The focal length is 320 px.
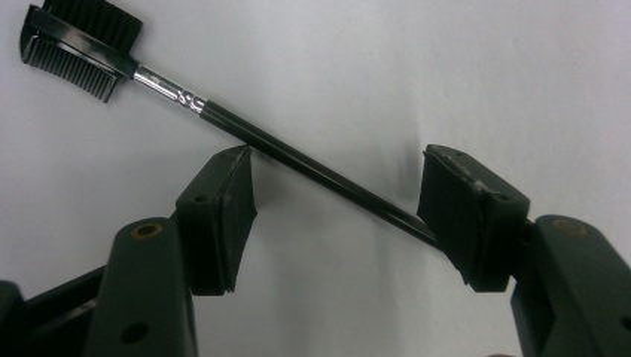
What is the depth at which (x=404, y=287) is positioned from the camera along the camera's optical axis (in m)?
0.119

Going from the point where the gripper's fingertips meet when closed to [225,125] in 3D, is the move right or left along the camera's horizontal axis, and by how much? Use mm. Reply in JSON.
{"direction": "left", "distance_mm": 36}

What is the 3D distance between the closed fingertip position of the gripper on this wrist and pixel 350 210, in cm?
0.6

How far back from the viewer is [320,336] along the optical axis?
0.119 meters

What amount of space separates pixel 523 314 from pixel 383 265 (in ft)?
0.174

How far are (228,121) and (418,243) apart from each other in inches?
3.06

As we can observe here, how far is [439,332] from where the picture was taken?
0.125 metres

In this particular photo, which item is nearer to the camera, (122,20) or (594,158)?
(122,20)

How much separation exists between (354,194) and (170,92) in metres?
0.065

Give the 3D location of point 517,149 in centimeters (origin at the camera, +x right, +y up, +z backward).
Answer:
(7.1, 1.0, -11.4)

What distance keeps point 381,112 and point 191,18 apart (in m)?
0.064

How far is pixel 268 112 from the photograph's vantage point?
0.333 feet

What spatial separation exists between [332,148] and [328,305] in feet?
0.187

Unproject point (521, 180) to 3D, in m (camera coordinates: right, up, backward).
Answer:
(0.075, -0.001, -0.116)

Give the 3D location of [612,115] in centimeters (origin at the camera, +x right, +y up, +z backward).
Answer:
(10.6, 2.3, -11.5)

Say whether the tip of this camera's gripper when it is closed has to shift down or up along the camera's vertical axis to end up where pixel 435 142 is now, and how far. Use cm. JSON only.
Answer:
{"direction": "up", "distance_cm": 1.9}

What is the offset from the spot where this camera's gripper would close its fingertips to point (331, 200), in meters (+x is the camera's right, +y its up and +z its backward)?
(-0.003, -0.001, 0.003)

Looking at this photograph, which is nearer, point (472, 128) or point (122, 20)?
point (122, 20)

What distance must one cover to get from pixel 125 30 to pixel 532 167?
139 mm

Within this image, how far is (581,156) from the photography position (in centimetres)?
11.7

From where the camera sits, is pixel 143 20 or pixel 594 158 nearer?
pixel 143 20

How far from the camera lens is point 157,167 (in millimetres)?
101

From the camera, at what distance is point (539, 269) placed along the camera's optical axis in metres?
0.063

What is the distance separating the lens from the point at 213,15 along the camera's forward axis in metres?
0.094

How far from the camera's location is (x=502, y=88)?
10.8 cm
